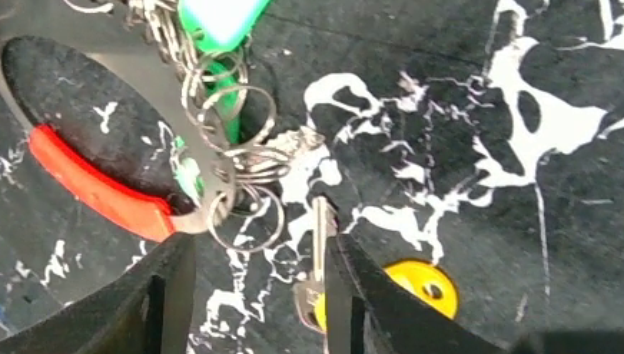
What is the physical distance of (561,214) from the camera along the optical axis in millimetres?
148

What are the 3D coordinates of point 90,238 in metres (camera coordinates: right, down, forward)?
(-0.096, 0.027, 0.265)

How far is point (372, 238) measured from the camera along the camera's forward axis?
181 mm

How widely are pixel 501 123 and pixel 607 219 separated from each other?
0.032 metres

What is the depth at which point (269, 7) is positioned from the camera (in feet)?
0.538

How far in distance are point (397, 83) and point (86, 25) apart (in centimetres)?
10.9

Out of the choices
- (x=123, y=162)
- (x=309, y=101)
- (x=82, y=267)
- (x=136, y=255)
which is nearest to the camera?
(x=309, y=101)

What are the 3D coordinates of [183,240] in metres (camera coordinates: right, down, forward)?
(-0.029, 0.014, 0.141)

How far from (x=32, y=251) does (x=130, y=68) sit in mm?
147

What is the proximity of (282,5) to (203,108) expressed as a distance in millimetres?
38

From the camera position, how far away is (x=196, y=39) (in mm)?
174

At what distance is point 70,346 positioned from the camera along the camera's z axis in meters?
0.078

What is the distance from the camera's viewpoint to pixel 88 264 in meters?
0.275

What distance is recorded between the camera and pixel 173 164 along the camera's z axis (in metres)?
0.212

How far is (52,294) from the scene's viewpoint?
309mm

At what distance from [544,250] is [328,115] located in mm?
65

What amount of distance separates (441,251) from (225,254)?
8.3 centimetres

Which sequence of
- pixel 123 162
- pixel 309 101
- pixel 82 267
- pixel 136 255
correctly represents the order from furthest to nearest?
1. pixel 82 267
2. pixel 136 255
3. pixel 123 162
4. pixel 309 101

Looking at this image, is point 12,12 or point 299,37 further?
point 12,12

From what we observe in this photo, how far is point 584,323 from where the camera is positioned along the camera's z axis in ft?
0.508

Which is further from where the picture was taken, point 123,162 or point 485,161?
point 123,162

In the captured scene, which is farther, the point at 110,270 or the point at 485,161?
the point at 110,270

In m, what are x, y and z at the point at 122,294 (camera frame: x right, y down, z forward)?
(-0.031, 0.019, 0.101)
